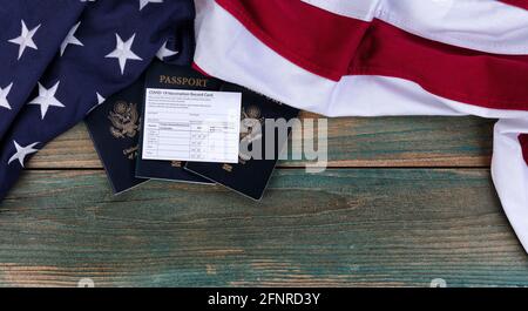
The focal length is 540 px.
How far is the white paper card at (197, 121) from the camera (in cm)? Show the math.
Endpoints: (143, 125), (241, 125)
Physical size ≈ 13.4 cm
Apparent size = 241 − 143 = 98 px
Distance from the camera = focal length × physical size / apparent size = 540 × 13.4 / 98 = 73.8 cm
